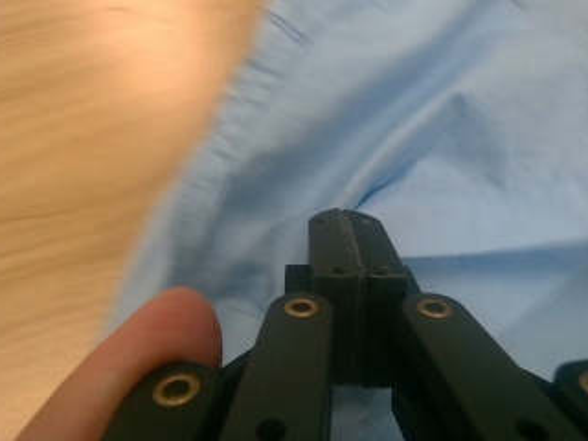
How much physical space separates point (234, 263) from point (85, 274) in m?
0.046

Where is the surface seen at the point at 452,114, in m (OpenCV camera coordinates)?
(0.060, -0.040, 0.149)

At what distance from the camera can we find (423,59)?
0.164 metres

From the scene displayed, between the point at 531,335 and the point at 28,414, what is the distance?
0.124 meters

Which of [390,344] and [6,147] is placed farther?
[6,147]

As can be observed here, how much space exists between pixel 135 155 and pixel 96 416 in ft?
0.315

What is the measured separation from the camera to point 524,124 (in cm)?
15.4

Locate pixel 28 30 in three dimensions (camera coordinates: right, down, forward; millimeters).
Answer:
(-103, -74, 157)

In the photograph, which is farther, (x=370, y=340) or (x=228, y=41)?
(x=228, y=41)

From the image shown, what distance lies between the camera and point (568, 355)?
96 millimetres

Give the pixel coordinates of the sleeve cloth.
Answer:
[486, 138]

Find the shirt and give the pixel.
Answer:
[261,173]

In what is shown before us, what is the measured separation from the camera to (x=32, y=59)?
0.492ft

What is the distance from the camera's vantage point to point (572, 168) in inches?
5.65

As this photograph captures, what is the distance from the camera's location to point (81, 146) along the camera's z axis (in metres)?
0.133

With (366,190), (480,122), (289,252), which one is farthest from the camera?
(480,122)

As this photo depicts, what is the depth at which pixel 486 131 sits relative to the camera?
5.79 inches

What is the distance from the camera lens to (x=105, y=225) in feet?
0.394

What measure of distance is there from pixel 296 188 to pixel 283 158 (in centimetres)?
1.1
